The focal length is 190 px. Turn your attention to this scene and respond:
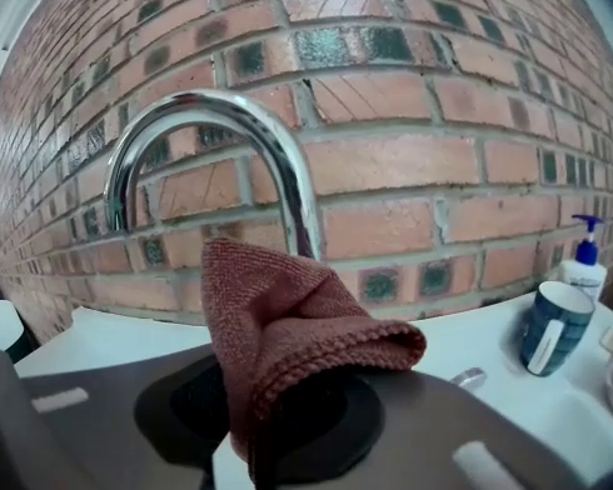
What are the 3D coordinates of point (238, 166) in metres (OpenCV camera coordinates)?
(-0.064, -0.076, 0.166)

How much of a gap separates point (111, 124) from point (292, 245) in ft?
0.966

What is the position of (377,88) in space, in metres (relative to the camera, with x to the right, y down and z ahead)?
(0.072, -0.144, 0.146)

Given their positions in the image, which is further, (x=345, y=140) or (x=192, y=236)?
(x=192, y=236)

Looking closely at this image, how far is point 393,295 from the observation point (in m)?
0.197

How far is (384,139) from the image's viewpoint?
0.159 meters

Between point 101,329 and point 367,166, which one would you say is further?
point 101,329

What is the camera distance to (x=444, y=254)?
186 millimetres

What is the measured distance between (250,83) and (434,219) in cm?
22.2

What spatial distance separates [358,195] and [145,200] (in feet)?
0.782

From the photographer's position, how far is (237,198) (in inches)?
6.83

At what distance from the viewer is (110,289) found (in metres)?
0.210

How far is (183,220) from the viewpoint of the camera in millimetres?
179

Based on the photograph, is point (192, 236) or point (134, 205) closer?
point (134, 205)

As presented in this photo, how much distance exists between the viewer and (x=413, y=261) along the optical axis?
188 mm

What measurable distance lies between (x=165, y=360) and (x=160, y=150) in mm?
213

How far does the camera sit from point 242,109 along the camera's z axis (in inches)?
3.12
